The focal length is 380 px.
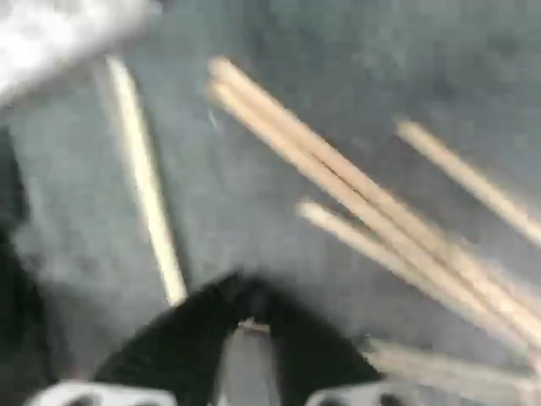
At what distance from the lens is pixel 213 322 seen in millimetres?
100

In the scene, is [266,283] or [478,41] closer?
[478,41]

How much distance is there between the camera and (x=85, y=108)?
0.122m

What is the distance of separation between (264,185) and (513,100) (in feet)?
0.266

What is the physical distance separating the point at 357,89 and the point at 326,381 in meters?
0.083

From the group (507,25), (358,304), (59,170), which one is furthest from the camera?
(358,304)

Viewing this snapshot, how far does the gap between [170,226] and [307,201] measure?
49 millimetres

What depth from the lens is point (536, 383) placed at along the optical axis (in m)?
0.154

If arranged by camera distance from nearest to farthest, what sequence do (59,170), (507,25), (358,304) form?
(507,25) → (59,170) → (358,304)

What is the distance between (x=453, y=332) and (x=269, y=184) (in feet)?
0.322

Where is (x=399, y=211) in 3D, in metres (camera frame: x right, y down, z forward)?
(0.044, 0.004, 0.128)

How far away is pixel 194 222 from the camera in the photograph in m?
0.136

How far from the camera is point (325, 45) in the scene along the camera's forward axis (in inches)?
4.60

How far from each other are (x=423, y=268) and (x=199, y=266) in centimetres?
8.2

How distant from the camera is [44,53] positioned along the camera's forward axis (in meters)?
0.115

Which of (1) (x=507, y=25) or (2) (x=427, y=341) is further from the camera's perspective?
(2) (x=427, y=341)

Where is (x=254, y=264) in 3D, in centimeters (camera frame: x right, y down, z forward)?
(-0.4, 2.5, 14.3)

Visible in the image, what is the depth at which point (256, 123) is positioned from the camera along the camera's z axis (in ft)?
0.394

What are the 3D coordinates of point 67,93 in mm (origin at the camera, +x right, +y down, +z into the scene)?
(-62, -33, 121)

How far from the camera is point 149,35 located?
115 millimetres

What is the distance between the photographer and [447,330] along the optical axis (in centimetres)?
15.6

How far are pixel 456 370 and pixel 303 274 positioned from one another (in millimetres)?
76
